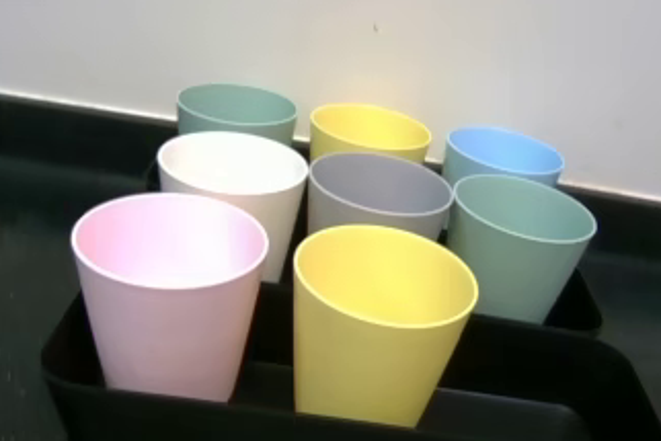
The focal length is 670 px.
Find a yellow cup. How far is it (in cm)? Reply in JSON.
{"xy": [384, 284], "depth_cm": 31.9}
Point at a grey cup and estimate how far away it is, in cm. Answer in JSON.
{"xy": [370, 187], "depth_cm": 39.3}
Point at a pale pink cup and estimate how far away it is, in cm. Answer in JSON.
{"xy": [169, 249], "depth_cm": 31.3}
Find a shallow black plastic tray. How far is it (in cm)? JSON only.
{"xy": [571, 431], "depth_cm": 34.8}
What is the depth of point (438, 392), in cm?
35.6
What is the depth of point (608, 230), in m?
0.541
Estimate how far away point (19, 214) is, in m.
0.444
